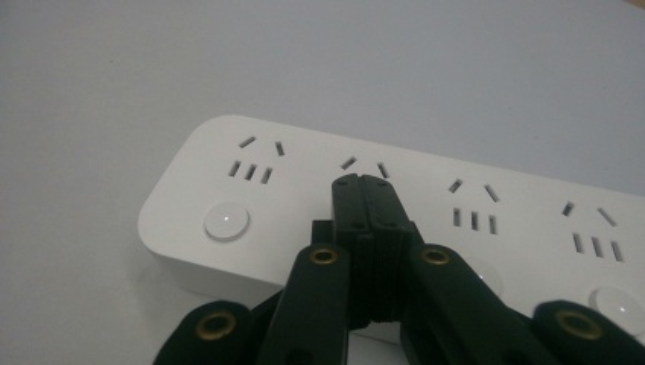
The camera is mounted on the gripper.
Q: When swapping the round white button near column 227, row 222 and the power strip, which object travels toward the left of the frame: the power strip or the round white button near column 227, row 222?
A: the power strip
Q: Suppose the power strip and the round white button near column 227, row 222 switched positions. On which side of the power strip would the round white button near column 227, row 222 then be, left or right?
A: right
